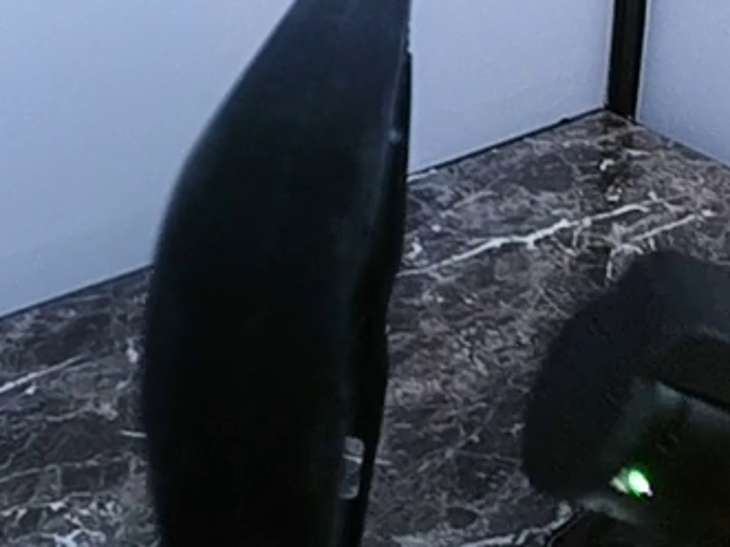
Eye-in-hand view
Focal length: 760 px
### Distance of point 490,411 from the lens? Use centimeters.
about 47.3 centimeters

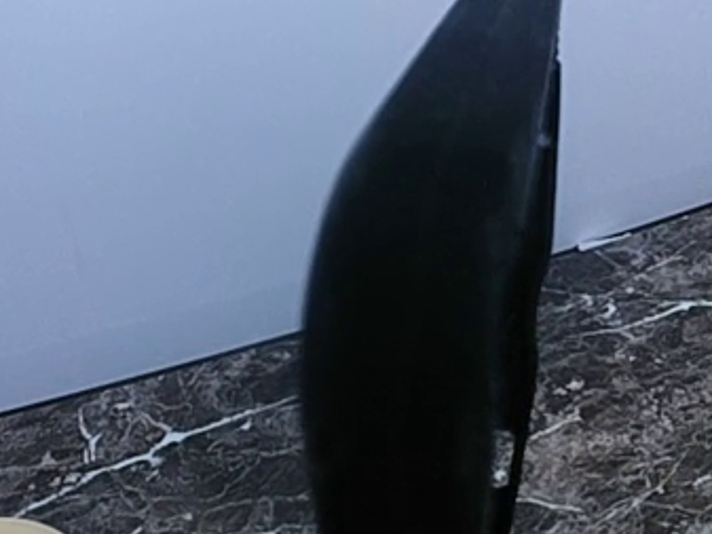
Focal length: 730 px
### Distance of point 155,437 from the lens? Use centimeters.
about 53.7 centimeters

